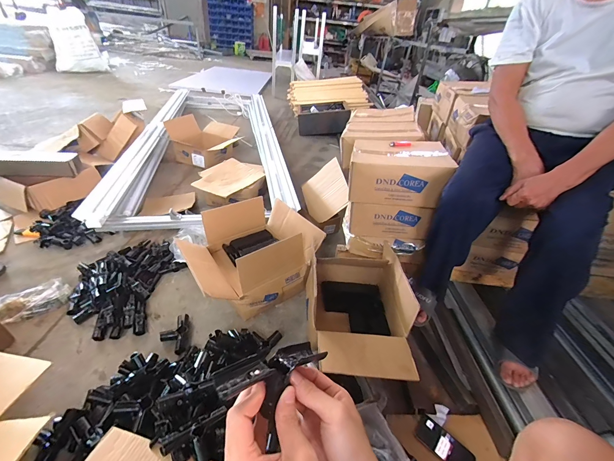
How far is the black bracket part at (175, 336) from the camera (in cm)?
91.9
